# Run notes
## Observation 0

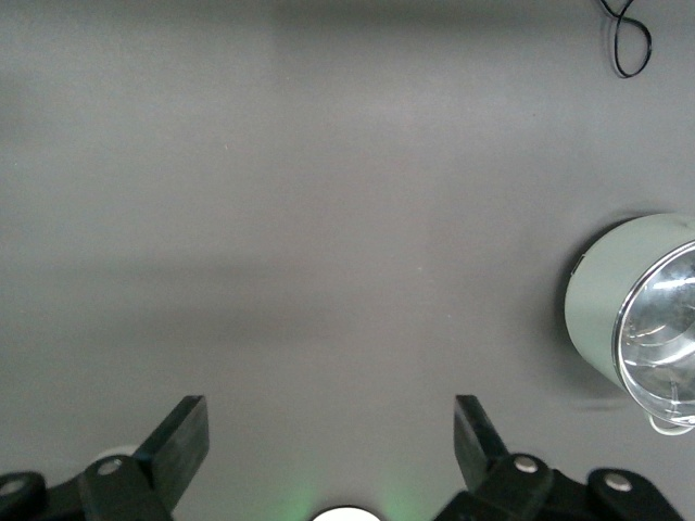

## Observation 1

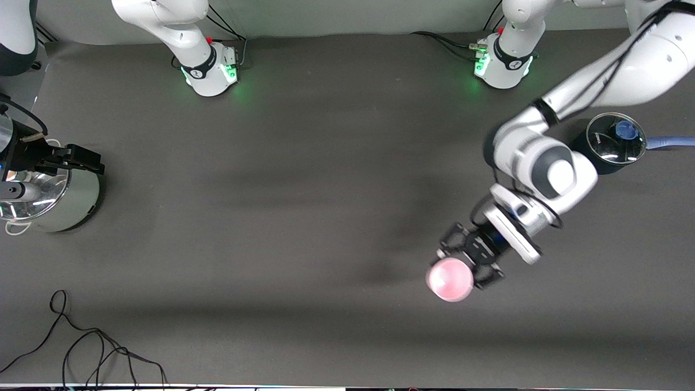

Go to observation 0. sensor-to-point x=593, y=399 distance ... 26.4 inches.
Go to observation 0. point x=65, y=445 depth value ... 26.0 inches.
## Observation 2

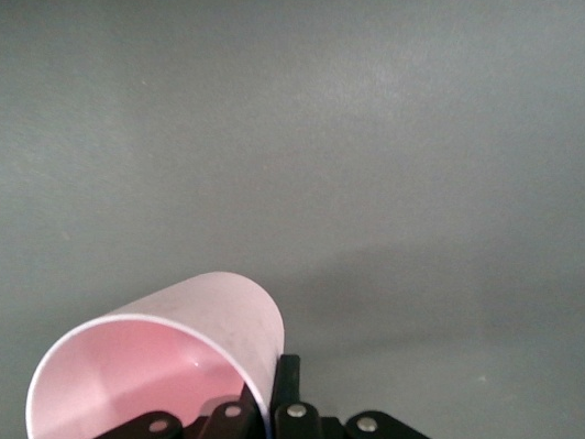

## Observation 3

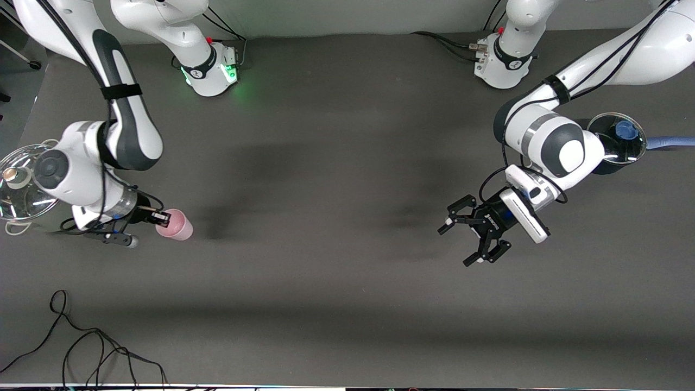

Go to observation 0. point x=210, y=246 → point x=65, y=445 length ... 16.3 inches.
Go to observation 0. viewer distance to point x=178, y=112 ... 21.2 inches.
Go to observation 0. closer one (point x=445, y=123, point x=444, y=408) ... Point x=445, y=123.
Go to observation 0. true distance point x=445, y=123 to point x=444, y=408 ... 16.9 inches.
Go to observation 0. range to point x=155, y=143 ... 21.5 inches.
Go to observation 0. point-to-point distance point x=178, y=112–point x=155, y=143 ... 2.0 inches.
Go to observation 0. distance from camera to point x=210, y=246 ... 23.0 inches.
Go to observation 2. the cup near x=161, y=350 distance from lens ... 7.5 inches.
